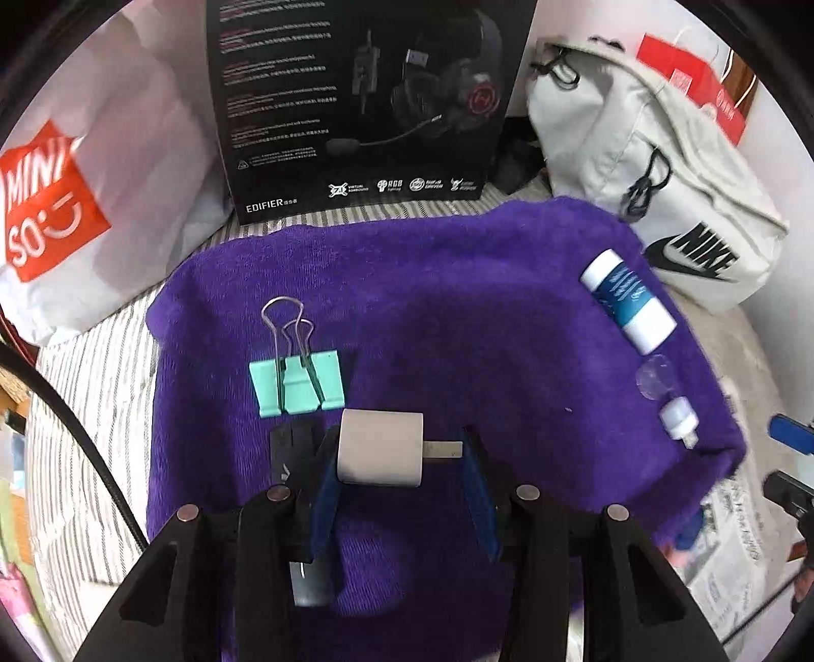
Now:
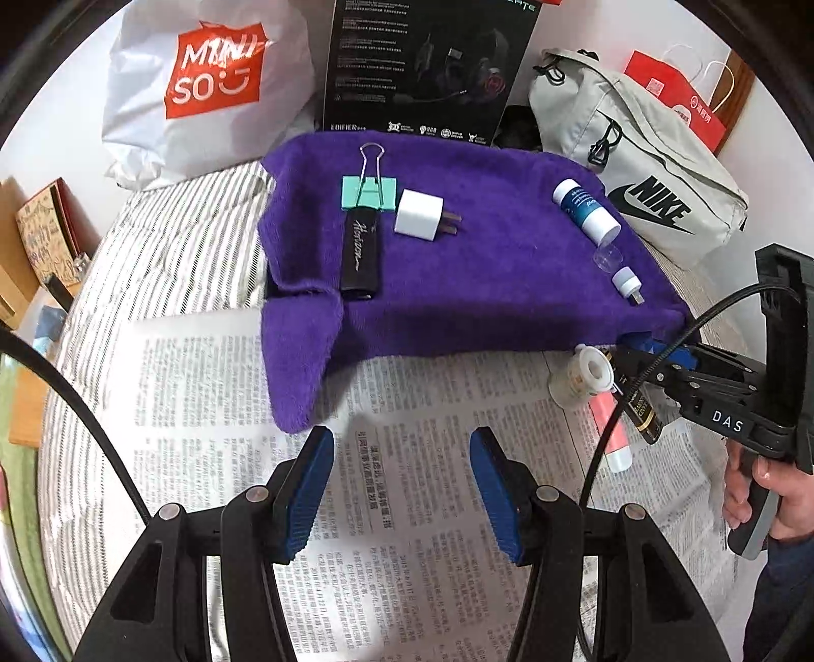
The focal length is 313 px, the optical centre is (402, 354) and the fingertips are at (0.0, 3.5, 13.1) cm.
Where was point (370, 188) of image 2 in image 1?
[296, 376]
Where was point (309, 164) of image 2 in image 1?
[199, 331]
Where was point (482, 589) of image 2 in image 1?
out of view
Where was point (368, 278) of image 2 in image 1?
[316, 586]
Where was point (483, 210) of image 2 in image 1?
[485, 352]
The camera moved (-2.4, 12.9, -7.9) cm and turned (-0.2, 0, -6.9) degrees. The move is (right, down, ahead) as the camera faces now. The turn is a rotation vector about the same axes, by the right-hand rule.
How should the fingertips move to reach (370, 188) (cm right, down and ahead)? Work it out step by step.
In image 1: (296, 376)
Lens distortion: too large to triangulate
Depth ≈ 21.3 cm
Right of the camera ≈ -2.4 cm
Down from the camera ≈ -12.6 cm
From the fingertips = (right, down, depth) − fingertips = (-2.4, -12.6, 21.3) − (0.0, 3.5, 13.1) = (-2.4, -16.1, 8.2) cm
If I closed now, would that point be between the fingertips? no
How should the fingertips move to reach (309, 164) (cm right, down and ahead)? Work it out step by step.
In image 1: (199, 331)
Lens distortion: too large to triangulate
Depth ≈ 21.4 cm
Right of the camera ≈ -7.6 cm
Down from the camera ≈ -15.5 cm
From the fingertips = (right, down, depth) − fingertips = (-7.6, -15.5, 21.4) − (0.0, 3.5, 13.1) = (-7.6, -19.0, 8.3) cm
If I closed now, would that point be between the fingertips? no
